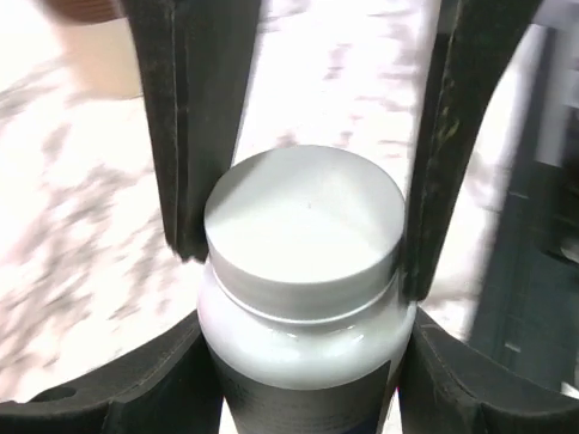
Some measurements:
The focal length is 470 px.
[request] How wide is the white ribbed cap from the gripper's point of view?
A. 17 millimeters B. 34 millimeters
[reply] B.
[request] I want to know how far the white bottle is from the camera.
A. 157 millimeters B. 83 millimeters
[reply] B.
